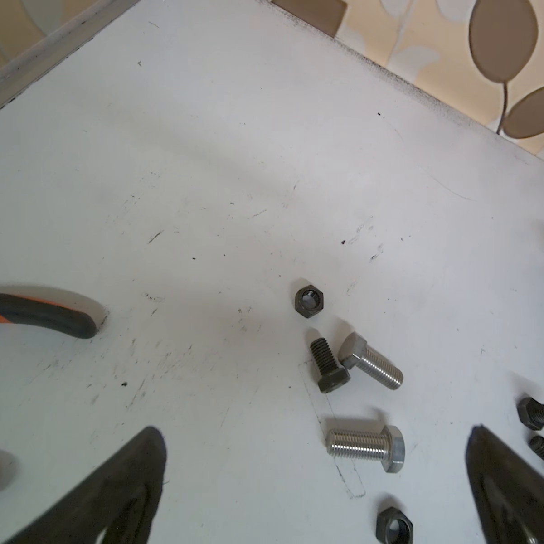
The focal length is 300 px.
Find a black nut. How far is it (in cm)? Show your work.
Location: (389, 514)
Opposite edges: (376, 525), (412, 525)
Size in the image = 412 - 376 = 36 px
Real size: about 2.3 cm
Distance = focal length * real size / size in the image = 300 * 2.3 / 36 = 19.2 cm
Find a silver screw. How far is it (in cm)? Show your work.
Location: (356, 354)
Opposite edges: (343, 343), (395, 389)
Size in the image = sqrt((395 - 343)^2 + (389 - 343)^2) = 69 px
Real size: about 5.2 cm
Distance = focal length * real size / size in the image = 300 * 5.2 / 69 = 22.6 cm
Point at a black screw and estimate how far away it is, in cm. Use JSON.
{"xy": [334, 375], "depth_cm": 20.8}
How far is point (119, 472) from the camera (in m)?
0.073
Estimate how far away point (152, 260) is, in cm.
22.1
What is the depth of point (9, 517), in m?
0.152
